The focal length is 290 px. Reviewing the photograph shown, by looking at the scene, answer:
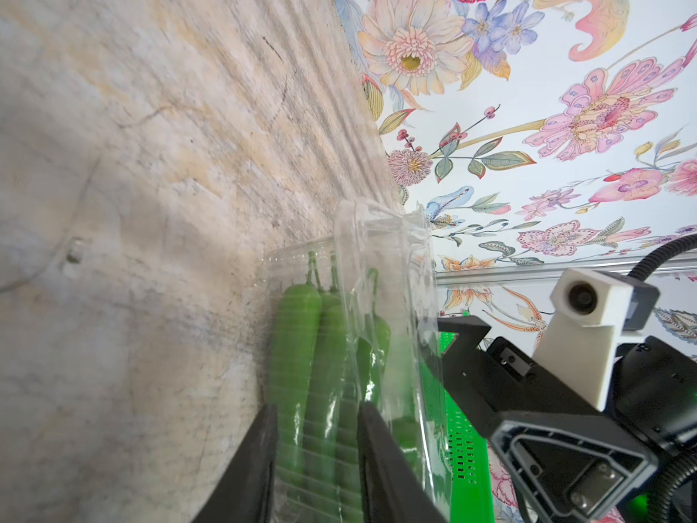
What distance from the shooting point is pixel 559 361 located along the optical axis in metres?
0.225

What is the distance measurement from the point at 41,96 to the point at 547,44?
0.448 metres

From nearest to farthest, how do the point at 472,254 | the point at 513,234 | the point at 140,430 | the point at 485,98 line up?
the point at 140,430, the point at 485,98, the point at 513,234, the point at 472,254

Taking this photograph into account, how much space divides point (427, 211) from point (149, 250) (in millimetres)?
601

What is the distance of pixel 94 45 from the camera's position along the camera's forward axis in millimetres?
78

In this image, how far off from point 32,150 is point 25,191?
10 millimetres

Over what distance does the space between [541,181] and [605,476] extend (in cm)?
49.6

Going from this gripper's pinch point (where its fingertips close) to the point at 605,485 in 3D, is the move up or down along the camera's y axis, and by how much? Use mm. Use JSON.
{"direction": "down", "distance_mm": 55}

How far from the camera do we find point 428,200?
0.601 m

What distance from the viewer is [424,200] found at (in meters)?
0.605

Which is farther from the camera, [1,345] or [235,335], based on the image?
[235,335]

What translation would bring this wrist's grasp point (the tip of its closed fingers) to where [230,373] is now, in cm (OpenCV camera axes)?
(-4.1, -0.4, 2.5)

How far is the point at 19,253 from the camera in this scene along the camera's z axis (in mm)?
60

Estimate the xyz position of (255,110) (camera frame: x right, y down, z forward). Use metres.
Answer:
(-0.051, -0.077, 0.153)

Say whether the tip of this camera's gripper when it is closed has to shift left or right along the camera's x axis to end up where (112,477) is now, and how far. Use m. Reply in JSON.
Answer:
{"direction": "left", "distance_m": 0.055}

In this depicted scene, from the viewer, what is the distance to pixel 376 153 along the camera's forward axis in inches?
16.75

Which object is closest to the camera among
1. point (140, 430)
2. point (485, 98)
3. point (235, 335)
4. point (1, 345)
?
point (1, 345)

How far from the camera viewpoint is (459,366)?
0.260 metres

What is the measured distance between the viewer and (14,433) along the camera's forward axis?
58 millimetres

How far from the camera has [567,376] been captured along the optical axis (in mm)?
218

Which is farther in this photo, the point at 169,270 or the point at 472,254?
the point at 472,254

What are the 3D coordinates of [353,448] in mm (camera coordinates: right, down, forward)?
(1, 68, 115)

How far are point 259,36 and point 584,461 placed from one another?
27.9 centimetres

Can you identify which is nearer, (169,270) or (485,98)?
(169,270)

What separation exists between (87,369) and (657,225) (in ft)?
2.954

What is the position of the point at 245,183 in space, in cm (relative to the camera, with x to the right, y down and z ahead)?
(-5.2, -3.6, 14.0)

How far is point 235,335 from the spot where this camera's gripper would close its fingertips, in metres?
0.053
